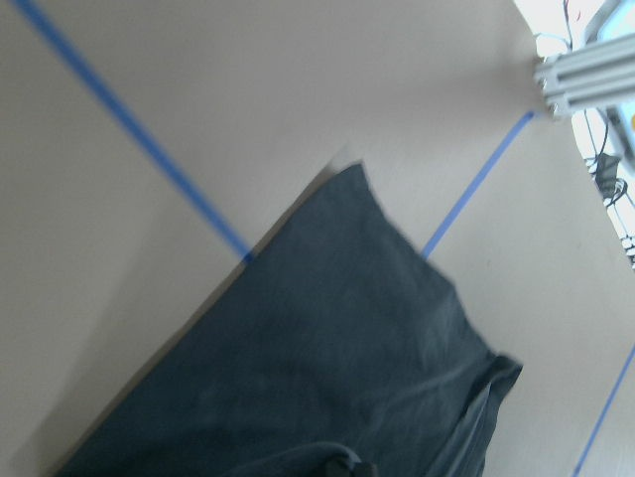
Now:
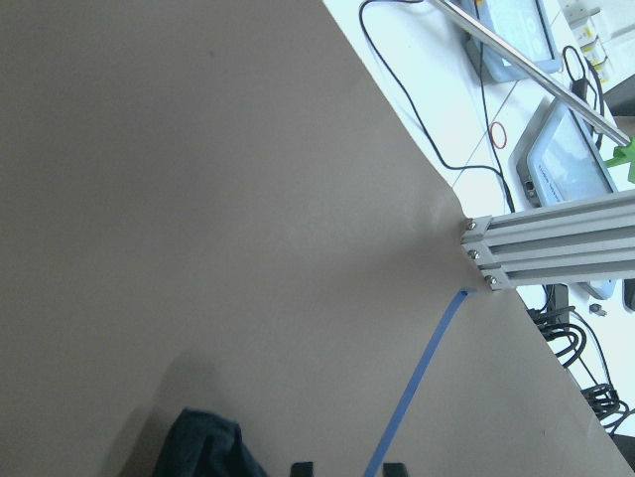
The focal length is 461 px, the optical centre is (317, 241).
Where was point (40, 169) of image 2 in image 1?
out of view
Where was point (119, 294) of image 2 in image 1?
[298, 49]
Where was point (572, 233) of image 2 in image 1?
[628, 53]
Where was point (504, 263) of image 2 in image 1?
[568, 90]
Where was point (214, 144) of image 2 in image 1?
out of view
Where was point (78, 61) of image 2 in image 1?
out of view
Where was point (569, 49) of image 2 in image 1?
out of view
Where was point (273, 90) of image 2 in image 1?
out of view
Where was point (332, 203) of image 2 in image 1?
[437, 18]
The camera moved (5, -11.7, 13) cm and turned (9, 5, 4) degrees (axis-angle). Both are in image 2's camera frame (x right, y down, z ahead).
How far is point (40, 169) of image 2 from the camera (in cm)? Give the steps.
Match in image 1: out of view, so can't triangulate
Estimated depth ≈ 23.1 cm
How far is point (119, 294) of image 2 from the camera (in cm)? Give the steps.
Match in image 1: (298, 49)
Lens distortion: small
Without the rotation = (298, 49) rotated by (-9, -5, -4) degrees = (249, 131)
Shift in y = 131 - 294 = -163 px
Pixels from centre = 131 - 241 = -110 px
Depth = (focal length · move down - pixels from centre · move ahead) / shift = (461 · (-11.7) - (-110) · 13) / (-163) = (-5393.7 - (-1430)) / (-163) = -3963.7 / (-163) = 24.3 cm
